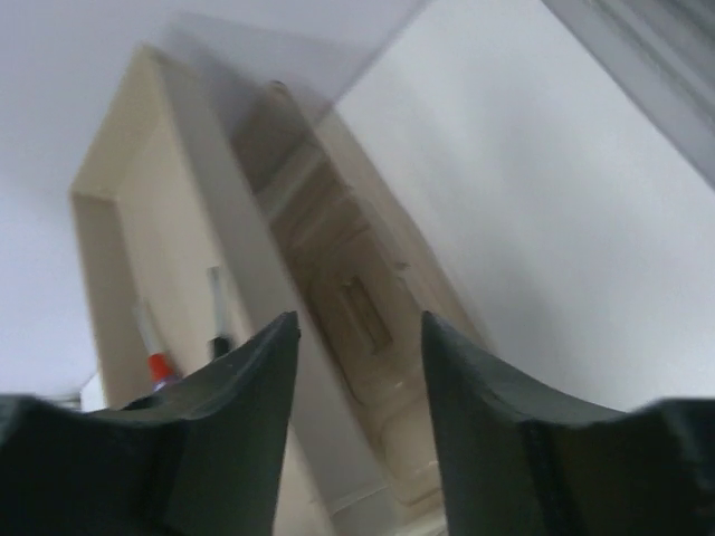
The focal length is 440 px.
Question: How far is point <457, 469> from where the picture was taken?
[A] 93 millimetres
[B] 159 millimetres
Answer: A

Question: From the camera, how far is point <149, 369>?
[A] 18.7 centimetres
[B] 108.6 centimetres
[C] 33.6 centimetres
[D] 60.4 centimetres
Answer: C

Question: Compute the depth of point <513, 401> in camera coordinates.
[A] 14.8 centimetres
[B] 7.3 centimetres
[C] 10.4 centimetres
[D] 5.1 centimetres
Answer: B

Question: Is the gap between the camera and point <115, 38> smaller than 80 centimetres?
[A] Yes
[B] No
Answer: A

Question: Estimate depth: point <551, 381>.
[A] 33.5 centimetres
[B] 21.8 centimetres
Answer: A

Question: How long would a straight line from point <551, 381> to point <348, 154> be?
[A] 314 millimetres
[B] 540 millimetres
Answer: A

